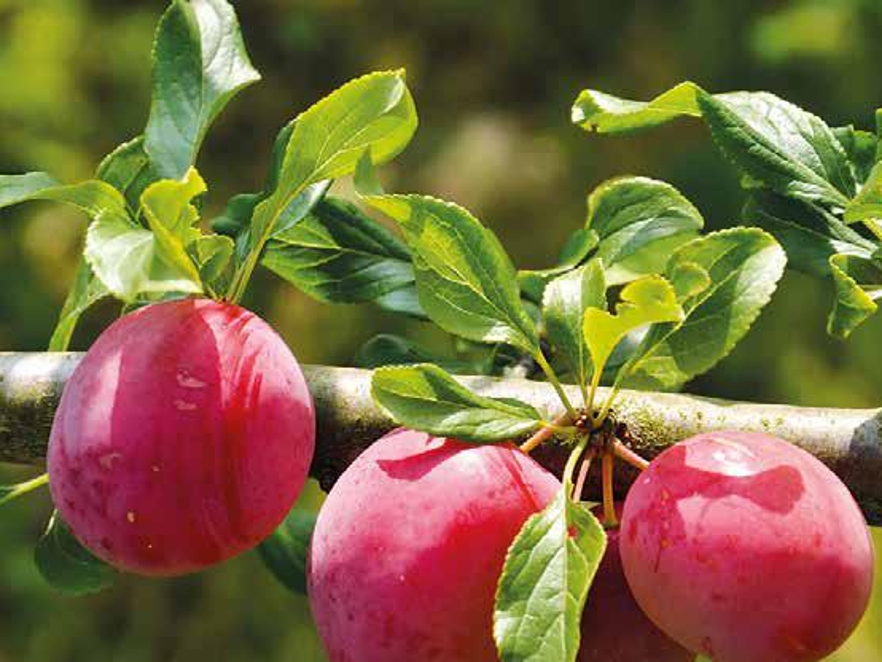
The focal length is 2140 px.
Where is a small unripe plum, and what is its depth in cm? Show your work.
Pixel: (182, 440)
Endpoints: (99, 554), (261, 322)
Size in the image = √((261 - 99)² + (554 - 322)²) = 283 px
Real size ≈ 3.9 cm
Distance = focal length · real size / size in the image = 2140 · 3.9 / 283 = 29.5 cm
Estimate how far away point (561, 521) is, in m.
0.29
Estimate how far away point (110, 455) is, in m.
0.29
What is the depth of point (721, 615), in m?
0.28
